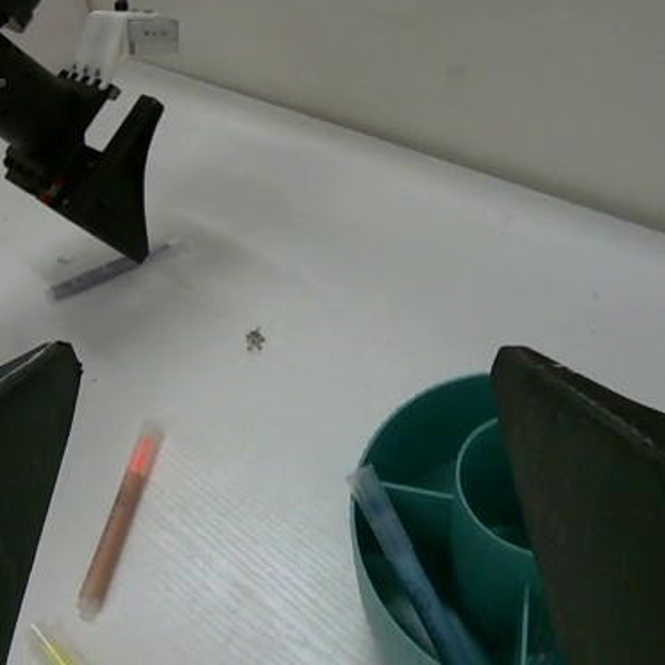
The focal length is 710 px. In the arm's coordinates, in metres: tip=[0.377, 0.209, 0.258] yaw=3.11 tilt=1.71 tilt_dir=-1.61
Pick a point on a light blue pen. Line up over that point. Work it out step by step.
Light blue pen: at (367, 488)
Spot straight below the gripper: below the picture
Offset right in the picture ~ 0.018 m
Offset up in the picture ~ 0.065 m
Picture right, in the arm's axes = (cos(yaw), sin(yaw)) = (cos(3.11), sin(3.11)) = (-1.000, 0.032)
Picture up, in the arm's axes = (-sin(yaw), cos(yaw)) = (-0.032, -1.000)
Move = offset right * picture right + offset up * picture up = 0.018 * (-1.000, 0.032) + 0.065 * (-0.032, -1.000) = (-0.020, -0.064) m
New position = tip + move = (0.377, 0.209) + (-0.020, -0.064) = (0.357, 0.145) m
Distance to move = sqrt((-0.020)**2 + (-0.064)**2) = 0.067 m
Lined up to begin with (within 0.02 m)? 0.067 >= 0.02, so no
